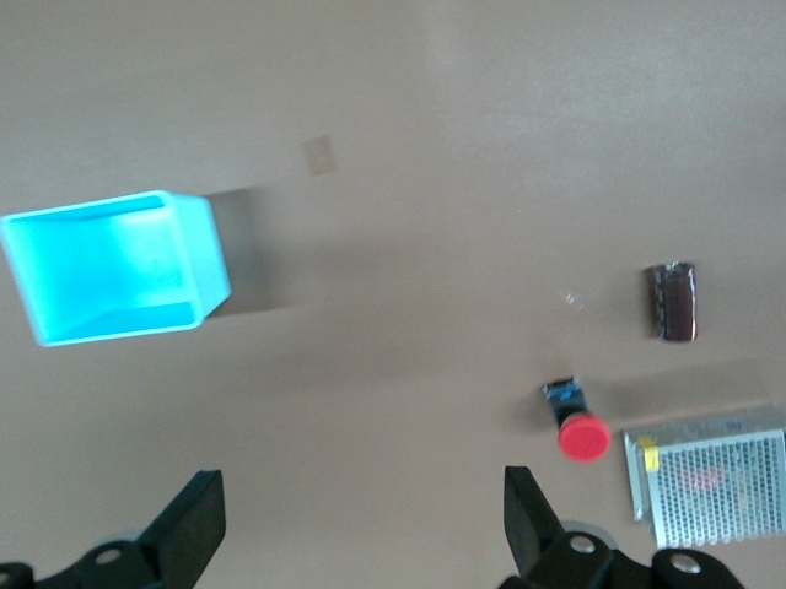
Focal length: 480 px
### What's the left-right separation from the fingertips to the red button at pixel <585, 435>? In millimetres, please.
152 mm right

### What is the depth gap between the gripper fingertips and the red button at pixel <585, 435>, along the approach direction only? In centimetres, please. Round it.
about 19 cm

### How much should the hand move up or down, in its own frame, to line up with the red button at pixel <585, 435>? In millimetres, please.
56 mm down

